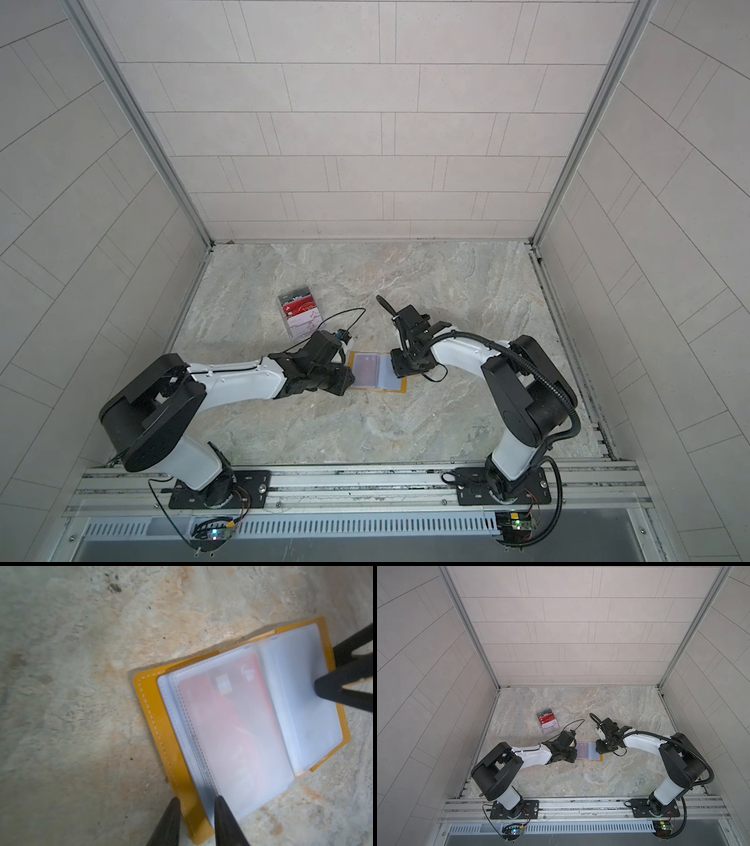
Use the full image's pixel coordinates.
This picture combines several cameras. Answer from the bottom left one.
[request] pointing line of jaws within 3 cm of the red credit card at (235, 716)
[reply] No
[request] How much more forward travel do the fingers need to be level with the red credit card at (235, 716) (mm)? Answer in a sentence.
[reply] In the gripper's forward direction, the gap from the tips to the red credit card at (235, 716) measures 27 mm.
